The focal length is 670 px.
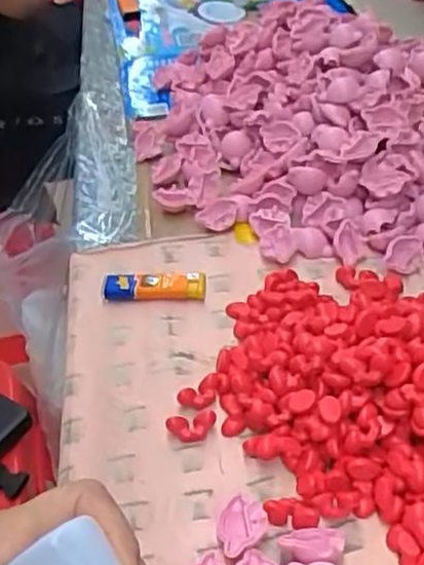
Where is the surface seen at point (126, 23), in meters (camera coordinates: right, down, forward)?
(-0.123, -0.363, 0.998)

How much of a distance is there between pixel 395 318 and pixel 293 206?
0.677 feet

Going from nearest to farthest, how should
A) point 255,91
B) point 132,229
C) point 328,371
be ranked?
point 328,371 < point 132,229 < point 255,91

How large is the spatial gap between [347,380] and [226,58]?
1.501 feet

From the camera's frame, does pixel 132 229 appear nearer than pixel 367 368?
No

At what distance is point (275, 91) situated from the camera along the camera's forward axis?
2.242 ft

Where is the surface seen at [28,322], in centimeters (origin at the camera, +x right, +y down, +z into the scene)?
(-23.6, 5.1, 85.2)

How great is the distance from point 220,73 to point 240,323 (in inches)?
14.02

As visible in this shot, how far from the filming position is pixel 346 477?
1.252 feet

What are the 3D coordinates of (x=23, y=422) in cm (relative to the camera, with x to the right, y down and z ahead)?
(-21.2, 15.7, 73.4)

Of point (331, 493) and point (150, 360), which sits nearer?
point (331, 493)

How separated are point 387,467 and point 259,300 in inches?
6.45

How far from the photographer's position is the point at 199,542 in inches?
14.58

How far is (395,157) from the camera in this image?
58.3 centimetres

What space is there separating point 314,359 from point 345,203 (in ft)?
0.693

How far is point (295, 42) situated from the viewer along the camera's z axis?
0.698 meters

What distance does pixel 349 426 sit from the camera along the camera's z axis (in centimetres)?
39.9

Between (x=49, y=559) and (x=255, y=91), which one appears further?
(x=255, y=91)

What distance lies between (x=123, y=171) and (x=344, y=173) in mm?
228

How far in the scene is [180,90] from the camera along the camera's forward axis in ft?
2.541

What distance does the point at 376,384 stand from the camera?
1.304 ft

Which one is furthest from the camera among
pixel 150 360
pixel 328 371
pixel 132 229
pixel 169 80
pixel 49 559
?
pixel 169 80

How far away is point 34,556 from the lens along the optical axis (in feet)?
0.727
